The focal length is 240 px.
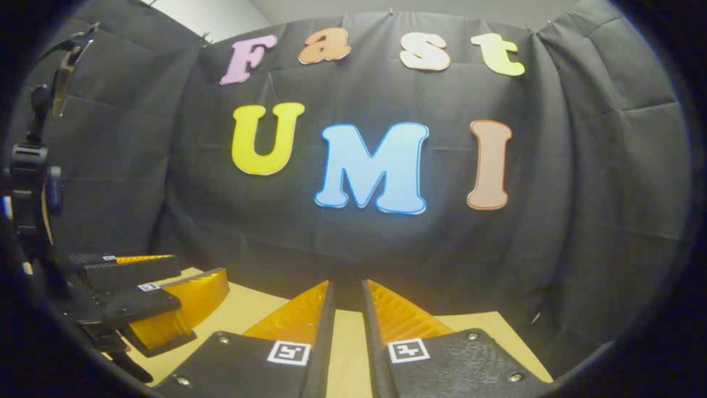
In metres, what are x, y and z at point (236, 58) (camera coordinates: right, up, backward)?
(-0.585, 0.787, -0.838)

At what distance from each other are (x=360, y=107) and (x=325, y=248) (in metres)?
0.559

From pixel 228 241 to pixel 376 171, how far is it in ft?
2.132

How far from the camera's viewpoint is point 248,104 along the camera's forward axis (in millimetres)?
843

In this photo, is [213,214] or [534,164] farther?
[213,214]

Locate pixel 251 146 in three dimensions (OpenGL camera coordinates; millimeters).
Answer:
(-406, 230, -831)

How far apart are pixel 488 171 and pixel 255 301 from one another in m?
0.841

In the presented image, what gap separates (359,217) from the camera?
719 mm

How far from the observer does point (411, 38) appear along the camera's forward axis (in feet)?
2.357

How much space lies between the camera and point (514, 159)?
60.2 centimetres

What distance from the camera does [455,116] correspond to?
659mm

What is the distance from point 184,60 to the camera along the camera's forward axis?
766 mm

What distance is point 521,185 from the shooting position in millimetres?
595

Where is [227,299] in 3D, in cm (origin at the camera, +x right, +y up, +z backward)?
(-37.9, -35.7, -56.7)

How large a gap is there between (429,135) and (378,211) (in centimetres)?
31.4

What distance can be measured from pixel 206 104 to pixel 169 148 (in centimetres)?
30.5

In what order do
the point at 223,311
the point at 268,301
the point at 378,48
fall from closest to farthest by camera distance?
the point at 223,311
the point at 268,301
the point at 378,48

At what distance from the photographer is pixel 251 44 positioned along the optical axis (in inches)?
32.95

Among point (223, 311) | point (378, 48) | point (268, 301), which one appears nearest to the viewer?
point (223, 311)

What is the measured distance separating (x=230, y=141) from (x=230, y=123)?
0.094 metres

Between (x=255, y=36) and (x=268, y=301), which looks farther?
(x=255, y=36)

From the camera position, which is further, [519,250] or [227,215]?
[227,215]

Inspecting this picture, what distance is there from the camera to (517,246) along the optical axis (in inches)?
23.58
